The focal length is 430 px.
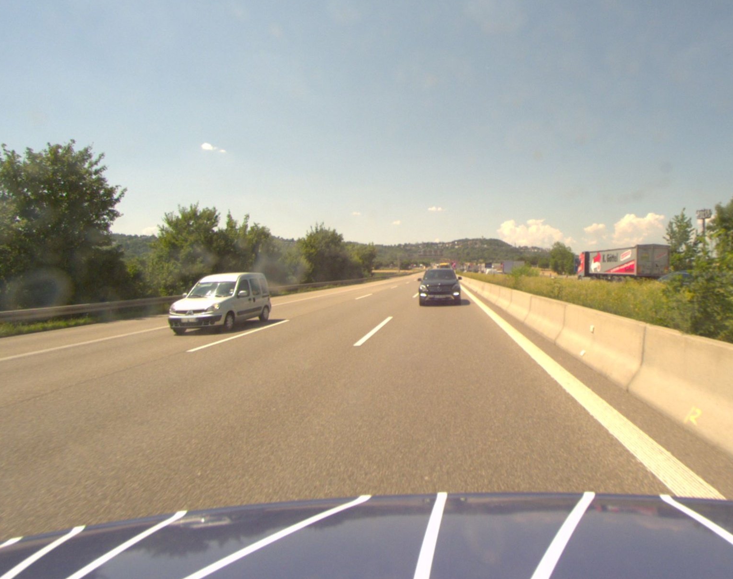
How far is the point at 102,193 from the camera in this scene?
77.6ft

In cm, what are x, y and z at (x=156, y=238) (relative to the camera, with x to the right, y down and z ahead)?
(-1316, -335, 3103)

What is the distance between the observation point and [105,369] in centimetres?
963

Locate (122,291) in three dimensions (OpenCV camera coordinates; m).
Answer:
(-12.02, 0.05, 24.82)

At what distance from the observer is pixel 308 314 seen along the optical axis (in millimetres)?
19260

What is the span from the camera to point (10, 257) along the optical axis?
19.1m

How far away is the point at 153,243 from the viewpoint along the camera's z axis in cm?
3204

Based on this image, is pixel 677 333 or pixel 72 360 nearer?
pixel 677 333

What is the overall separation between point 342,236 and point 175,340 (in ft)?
189

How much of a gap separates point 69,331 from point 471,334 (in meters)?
14.2

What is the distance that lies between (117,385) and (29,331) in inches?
433

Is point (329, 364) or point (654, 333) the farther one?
point (329, 364)

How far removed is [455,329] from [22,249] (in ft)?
58.2

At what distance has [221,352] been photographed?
1068 cm

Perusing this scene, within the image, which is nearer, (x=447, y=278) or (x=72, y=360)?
(x=72, y=360)

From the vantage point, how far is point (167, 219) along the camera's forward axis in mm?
32369

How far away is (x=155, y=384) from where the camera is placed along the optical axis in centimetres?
787

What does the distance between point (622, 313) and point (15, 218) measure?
74.4 ft

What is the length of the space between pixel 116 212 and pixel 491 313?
1944cm

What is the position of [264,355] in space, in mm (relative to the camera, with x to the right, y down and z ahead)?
(-2083, 1418, 10002)

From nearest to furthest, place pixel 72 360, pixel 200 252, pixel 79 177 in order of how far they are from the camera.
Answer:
pixel 72 360 → pixel 79 177 → pixel 200 252

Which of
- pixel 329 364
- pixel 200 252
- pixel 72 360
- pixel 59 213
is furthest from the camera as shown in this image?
pixel 200 252

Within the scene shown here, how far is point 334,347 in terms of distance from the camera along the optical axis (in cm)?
1039
